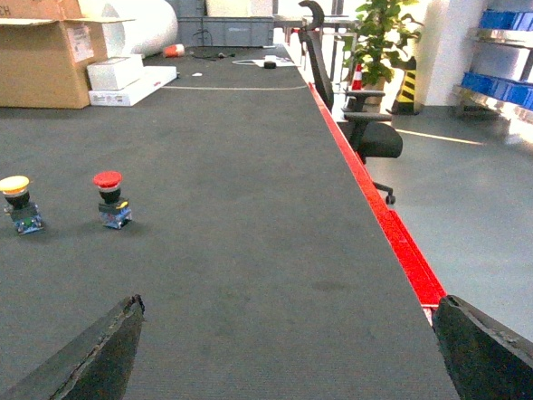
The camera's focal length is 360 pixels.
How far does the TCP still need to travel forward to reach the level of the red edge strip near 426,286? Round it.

27 centimetres

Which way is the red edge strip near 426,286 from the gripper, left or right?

Right

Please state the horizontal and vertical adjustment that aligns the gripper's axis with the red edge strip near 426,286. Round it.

Right 20 centimetres, down 22 centimetres

